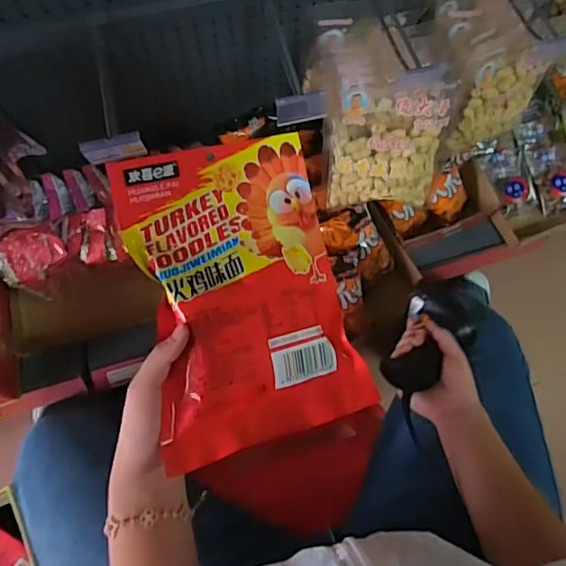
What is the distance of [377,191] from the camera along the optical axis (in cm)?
72.1

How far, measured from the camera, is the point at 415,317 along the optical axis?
641 mm

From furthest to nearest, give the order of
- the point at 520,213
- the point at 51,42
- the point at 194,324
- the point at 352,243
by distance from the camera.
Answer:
the point at 520,213, the point at 352,243, the point at 51,42, the point at 194,324

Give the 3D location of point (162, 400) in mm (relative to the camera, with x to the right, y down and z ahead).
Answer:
(-86, 79, 405)

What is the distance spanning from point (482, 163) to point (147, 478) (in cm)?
81.7

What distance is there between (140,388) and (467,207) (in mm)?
799

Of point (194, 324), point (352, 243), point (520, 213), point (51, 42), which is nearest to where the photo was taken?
point (194, 324)

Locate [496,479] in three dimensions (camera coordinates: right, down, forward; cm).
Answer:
(18.0, 15.7, 47.5)

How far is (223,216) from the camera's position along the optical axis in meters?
0.445

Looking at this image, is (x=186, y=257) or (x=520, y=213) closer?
(x=186, y=257)

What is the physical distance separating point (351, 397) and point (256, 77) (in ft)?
1.833

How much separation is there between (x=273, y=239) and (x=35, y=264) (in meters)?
0.527

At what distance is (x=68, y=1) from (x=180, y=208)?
34.0cm

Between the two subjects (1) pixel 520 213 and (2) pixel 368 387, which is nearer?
(2) pixel 368 387

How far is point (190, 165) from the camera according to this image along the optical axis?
432 mm

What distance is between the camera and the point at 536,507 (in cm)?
45.1

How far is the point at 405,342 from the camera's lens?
23.19 inches

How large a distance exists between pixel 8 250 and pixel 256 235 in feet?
1.774

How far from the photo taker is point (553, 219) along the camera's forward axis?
963 mm

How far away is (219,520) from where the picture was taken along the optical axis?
21.40 inches

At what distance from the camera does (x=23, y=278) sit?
82.4 cm

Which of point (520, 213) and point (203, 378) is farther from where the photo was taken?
point (520, 213)

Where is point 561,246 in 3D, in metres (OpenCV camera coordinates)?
(0.643, -0.093, 1.187)
